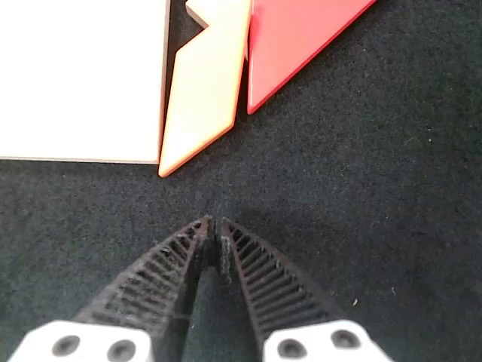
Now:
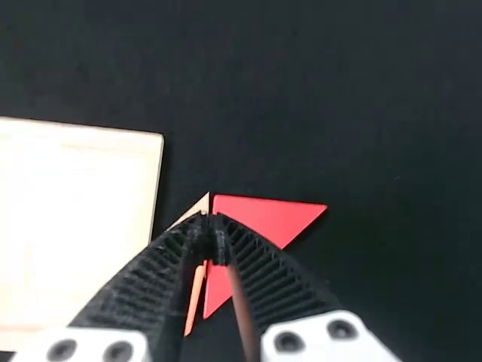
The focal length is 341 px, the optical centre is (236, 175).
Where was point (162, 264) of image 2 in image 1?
on the gripper
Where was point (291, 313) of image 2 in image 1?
on the gripper
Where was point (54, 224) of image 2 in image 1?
[23, 10]
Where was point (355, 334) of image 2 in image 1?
on the gripper
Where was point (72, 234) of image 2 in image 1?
[48, 20]
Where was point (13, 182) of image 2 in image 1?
out of view
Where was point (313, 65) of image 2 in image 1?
out of view
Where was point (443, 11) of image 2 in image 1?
out of view
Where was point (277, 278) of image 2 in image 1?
on the gripper
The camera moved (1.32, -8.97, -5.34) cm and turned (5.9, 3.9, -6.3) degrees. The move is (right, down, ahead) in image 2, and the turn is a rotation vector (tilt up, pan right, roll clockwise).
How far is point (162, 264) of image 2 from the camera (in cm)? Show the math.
Same point in image 1: it moves with the camera, so can't triangulate
Depth by eye ≈ 10.0 cm
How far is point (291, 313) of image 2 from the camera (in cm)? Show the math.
Same point in image 1: it moves with the camera, so can't triangulate
Depth by eye ≈ 8.5 cm
